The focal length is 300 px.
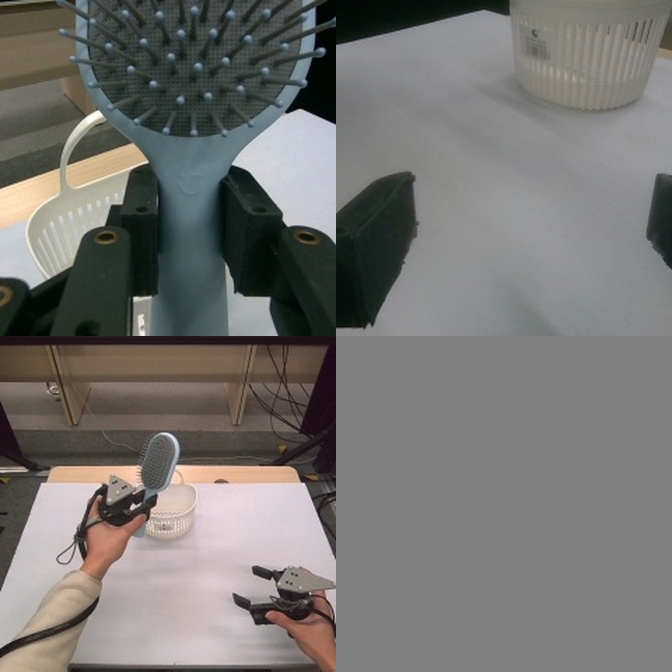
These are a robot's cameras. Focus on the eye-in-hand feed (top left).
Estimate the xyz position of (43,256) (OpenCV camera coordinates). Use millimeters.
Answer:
(-92, 66, 222)

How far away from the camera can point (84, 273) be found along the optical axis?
0.194 ft

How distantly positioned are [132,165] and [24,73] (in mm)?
1251

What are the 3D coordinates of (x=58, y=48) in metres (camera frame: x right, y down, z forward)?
(-0.538, -0.585, 1.471)

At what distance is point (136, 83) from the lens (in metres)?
0.084

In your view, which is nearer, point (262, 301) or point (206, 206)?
point (206, 206)

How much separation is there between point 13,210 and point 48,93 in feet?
6.582

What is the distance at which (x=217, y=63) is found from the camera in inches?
3.20

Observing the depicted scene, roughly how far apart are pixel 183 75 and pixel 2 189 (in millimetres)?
409

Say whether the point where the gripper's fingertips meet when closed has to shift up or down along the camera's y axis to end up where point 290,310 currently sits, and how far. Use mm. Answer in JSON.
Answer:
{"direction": "down", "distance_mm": 26}

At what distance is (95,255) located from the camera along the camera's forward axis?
0.065 metres

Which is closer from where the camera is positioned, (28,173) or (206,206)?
(206,206)

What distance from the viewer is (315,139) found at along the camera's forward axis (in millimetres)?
495

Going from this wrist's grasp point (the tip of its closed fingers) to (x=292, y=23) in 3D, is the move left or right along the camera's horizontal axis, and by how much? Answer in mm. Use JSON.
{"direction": "right", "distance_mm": 23}

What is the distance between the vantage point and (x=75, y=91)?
78.72 inches

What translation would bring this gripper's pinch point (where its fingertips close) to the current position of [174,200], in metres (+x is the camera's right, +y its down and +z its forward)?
(-0.006, 0.002, -0.023)

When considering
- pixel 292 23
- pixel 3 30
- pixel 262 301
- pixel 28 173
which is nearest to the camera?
pixel 292 23

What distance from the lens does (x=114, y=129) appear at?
1.838 metres

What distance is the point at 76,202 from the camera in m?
0.239

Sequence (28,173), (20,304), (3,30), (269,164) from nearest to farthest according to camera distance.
(20,304)
(269,164)
(3,30)
(28,173)

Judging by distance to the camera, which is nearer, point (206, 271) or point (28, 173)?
point (206, 271)

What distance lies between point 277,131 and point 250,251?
0.469m

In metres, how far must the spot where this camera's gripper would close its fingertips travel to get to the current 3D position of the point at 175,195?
0.024

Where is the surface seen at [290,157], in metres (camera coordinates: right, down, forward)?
(0.181, -0.016, 0.453)

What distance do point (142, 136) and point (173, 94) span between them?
0.015 meters

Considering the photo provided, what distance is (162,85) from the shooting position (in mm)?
84
